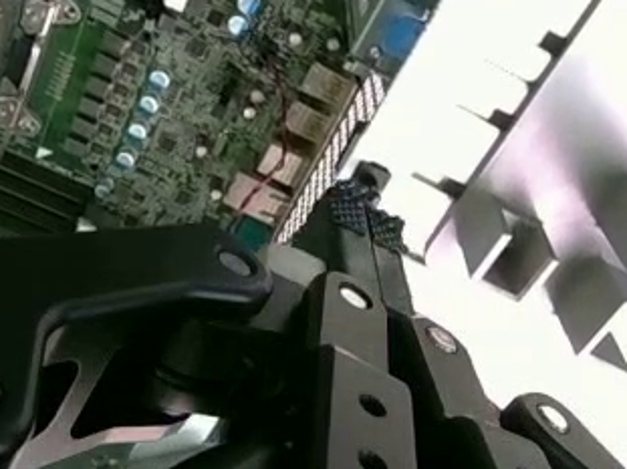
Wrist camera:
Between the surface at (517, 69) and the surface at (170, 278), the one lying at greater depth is the surface at (517, 69).
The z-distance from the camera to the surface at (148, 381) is 10.5 centimeters.
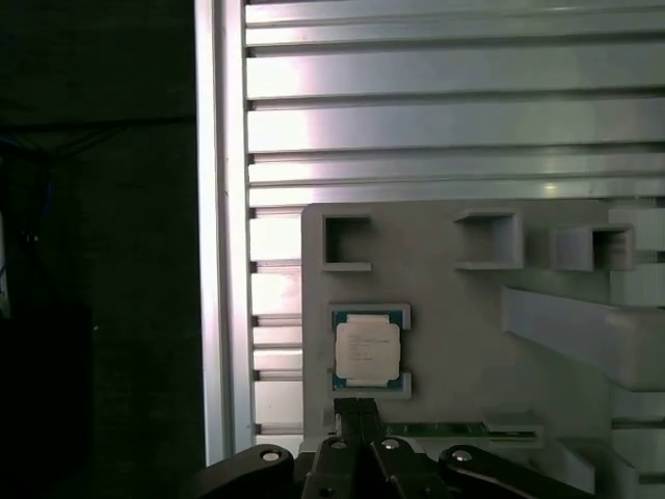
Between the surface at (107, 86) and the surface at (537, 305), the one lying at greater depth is the surface at (107, 86).
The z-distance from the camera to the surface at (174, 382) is 115.1 centimeters.
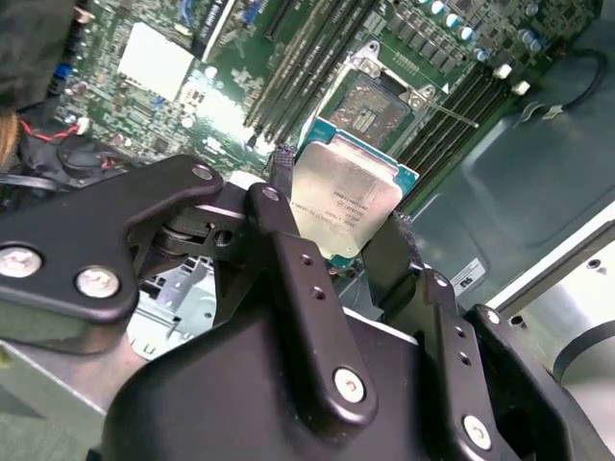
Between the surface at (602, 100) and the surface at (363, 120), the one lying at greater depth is the surface at (363, 120).
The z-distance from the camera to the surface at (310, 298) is 7.6 centimeters.
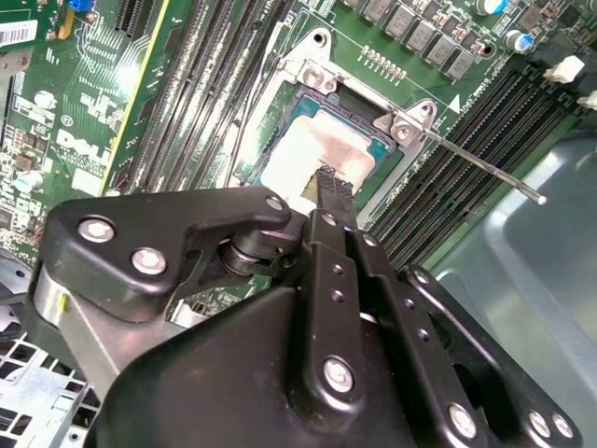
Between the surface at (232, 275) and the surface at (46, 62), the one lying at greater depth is the surface at (46, 62).
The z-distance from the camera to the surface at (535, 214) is 17.2 centimeters.
